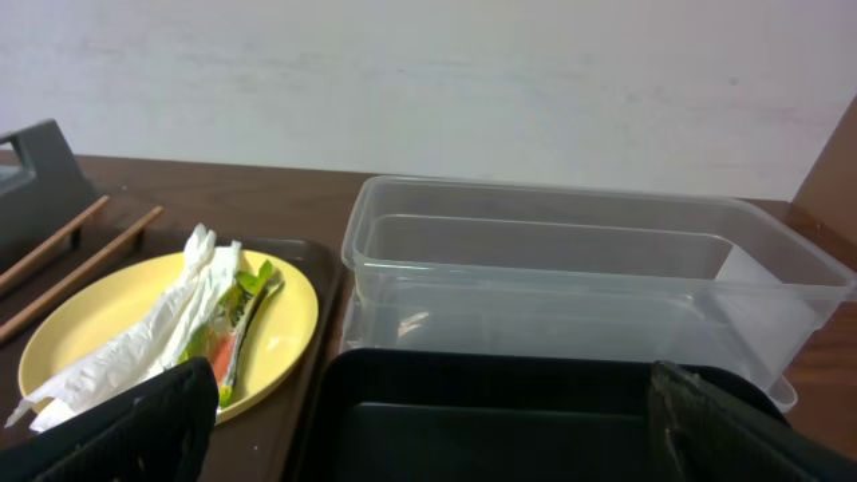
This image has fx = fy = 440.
Compared with the jaws, the yellow plate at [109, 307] is off to the left.
From the lens, the yellow plate is about three hundred thirty-three millimetres away.
